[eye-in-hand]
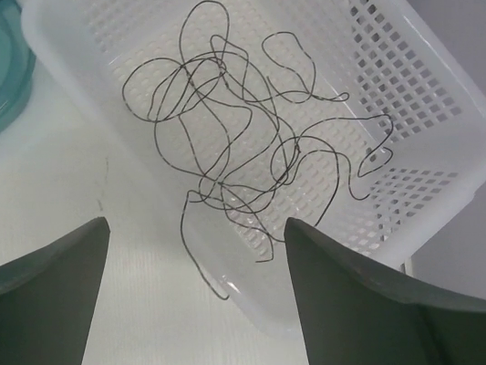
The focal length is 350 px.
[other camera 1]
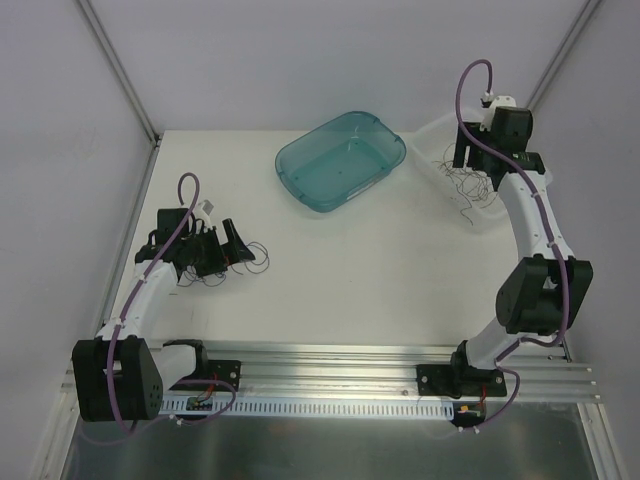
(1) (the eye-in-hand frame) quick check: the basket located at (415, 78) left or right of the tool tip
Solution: I'd say right.
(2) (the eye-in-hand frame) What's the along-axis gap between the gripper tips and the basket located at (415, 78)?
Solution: 8.0 in ahead.
